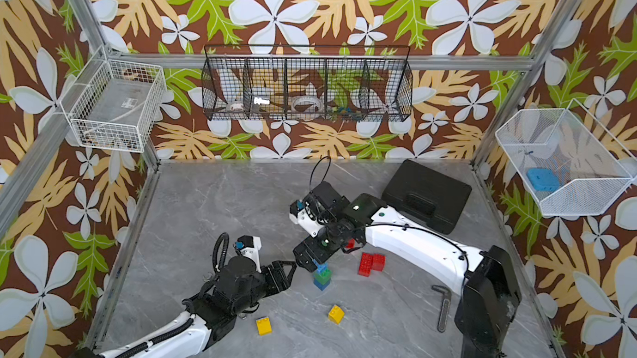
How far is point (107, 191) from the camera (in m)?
0.979
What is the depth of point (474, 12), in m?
0.863
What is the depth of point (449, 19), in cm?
87.7
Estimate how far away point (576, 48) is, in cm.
82.8
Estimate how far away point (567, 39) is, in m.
0.864
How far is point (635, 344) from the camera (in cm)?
66.6
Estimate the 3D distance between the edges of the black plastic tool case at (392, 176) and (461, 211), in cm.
23.4
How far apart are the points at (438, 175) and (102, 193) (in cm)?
103.7
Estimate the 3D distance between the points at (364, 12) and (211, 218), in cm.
73.2
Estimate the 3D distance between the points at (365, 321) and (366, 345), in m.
0.059
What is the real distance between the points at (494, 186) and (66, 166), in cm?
129.2
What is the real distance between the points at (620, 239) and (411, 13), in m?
0.691
